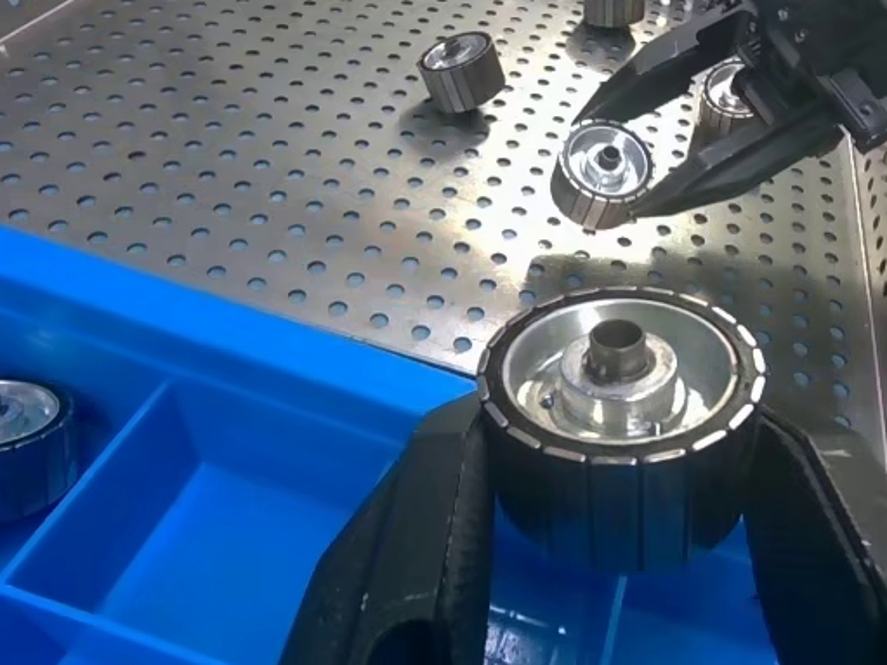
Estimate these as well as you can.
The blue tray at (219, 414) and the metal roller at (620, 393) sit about twelve centimetres from each other.
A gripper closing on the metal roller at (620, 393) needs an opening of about three centimetres.
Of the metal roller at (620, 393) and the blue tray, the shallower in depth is the metal roller.
